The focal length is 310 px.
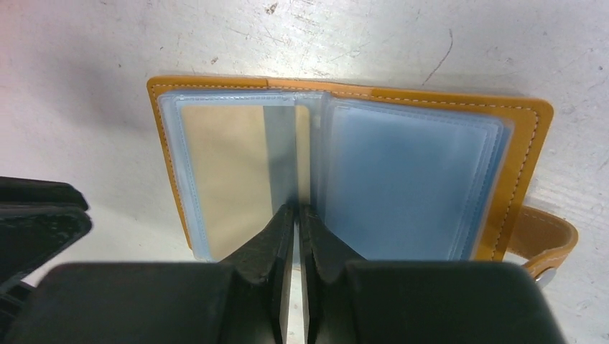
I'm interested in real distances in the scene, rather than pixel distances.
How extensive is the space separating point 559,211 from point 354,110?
91 millimetres

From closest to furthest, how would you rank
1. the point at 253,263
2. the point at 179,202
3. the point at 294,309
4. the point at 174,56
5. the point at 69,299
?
the point at 69,299 < the point at 253,263 < the point at 174,56 < the point at 179,202 < the point at 294,309

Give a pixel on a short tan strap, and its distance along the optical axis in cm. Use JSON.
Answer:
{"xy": [549, 244], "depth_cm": 11.3}

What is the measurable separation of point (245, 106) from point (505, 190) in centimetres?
10.6

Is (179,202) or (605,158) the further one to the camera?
(179,202)

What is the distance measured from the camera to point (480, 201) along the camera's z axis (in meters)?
0.116

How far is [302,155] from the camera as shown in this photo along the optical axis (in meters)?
0.135

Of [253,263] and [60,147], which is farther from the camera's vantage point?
[60,147]

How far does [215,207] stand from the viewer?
6.28 inches

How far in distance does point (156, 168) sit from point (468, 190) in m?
0.155

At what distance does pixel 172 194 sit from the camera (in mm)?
179

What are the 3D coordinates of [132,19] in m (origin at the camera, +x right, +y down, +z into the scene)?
(-0.075, -0.067, 0.136)

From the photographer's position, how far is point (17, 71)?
0.170 m

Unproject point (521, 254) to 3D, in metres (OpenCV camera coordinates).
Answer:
(0.086, 0.032, 0.121)

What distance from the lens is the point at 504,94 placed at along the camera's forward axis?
0.358 ft

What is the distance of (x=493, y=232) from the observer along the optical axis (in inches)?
4.74

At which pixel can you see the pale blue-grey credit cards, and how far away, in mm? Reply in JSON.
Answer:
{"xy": [409, 186], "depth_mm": 121}

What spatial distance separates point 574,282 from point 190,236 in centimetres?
18.5

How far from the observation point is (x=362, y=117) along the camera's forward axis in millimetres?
118
